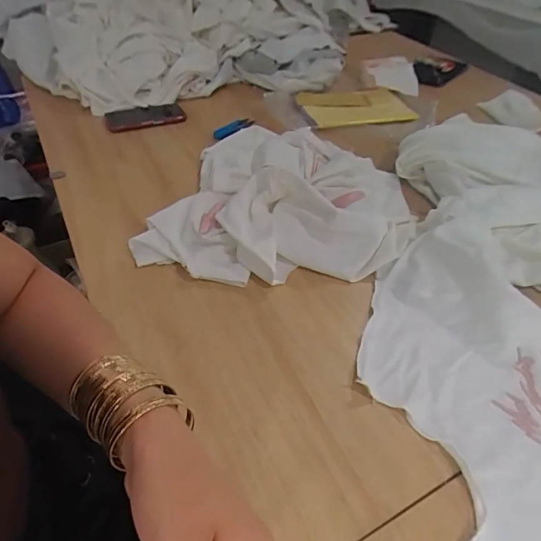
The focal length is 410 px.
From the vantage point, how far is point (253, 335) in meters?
0.50

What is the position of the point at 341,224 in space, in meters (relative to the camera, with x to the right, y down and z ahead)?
(0.098, -0.064, 0.567)

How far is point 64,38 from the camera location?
38.02 inches

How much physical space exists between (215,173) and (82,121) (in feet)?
1.32

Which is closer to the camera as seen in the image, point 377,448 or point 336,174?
point 377,448

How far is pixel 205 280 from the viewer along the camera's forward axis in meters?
0.56

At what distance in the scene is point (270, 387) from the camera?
1.483ft

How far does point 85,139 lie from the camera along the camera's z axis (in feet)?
2.83

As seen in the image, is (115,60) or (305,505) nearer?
(305,505)

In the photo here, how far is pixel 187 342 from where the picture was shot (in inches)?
19.51

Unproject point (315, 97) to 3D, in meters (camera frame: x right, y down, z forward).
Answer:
(0.113, -0.433, 1.023)

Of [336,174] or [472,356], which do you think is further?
[336,174]

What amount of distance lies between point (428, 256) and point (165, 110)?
0.75 m

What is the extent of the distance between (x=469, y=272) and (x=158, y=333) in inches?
15.64

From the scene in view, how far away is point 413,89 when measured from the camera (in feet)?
3.57

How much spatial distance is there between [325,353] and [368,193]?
0.32 metres

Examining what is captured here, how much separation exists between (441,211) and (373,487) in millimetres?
398

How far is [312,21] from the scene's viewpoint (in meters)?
1.15

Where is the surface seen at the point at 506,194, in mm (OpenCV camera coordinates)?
(360, -116, 625)

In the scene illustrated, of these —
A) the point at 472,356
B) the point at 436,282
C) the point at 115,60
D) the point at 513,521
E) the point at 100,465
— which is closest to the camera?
the point at 513,521

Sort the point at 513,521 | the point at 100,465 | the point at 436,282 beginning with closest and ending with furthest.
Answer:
the point at 513,521, the point at 100,465, the point at 436,282

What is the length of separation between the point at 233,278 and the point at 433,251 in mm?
272

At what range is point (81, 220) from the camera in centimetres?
65.3
